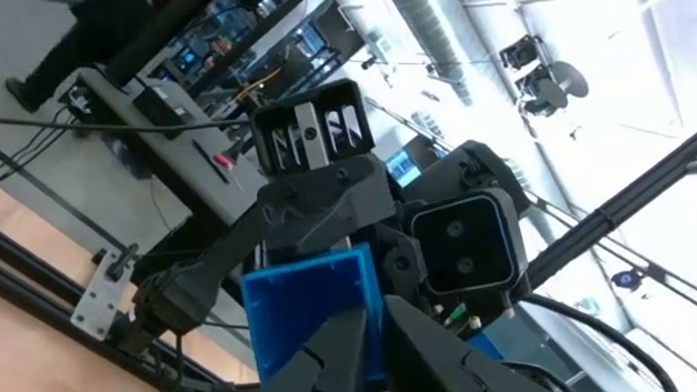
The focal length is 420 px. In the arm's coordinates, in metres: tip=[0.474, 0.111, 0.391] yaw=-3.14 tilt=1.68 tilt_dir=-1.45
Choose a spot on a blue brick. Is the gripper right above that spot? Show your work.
Blue brick: at (355, 297)
Spot straight below the gripper: below the image
Error right in the image ~ -0.007 m
Error up in the image ~ -0.007 m (measured in the arm's xy plane; from this camera angle, the point appears above the landing spot)
Image right, in the arm's axes = (cos(yaw), sin(yaw)) = (cos(-3.14), sin(-3.14)) = (-1.000, -0.002)
Image up, in the arm's axes = (-sin(yaw), cos(yaw)) = (0.002, -1.000)
Move = error right * image right + error up * image up = -0.007 * (-1.000, -0.002) + (-0.007) * (0.002, -1.000) = (0.007, 0.007) m
Goal = tip + move = (0.474, 0.111) + (0.007, 0.007) = (0.481, 0.118) m
Distance to move = sqrt(0.007**2 + 0.007**2) = 0.010 m
Lined up (within 0.02 m)? 0.010 < 0.02, so yes
